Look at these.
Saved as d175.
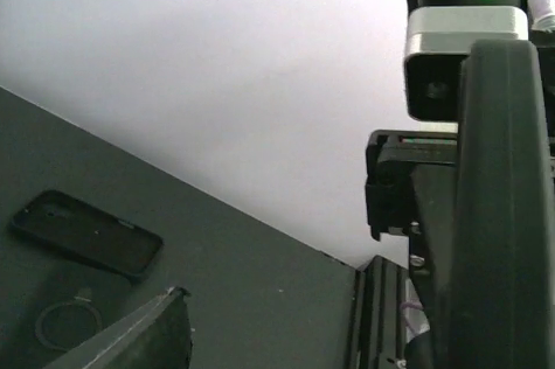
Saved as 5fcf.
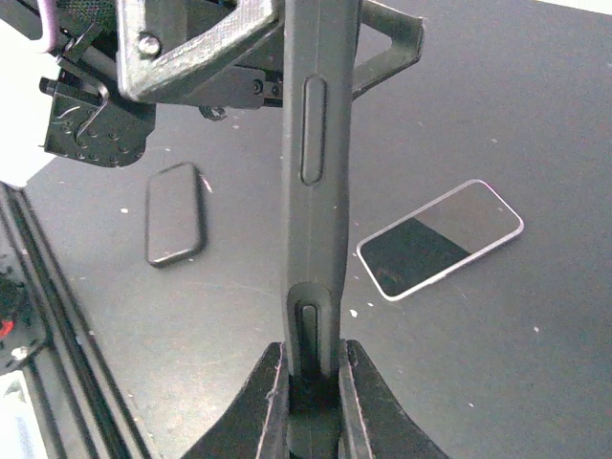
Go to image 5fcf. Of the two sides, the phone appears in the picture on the right.
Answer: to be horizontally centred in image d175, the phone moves right.
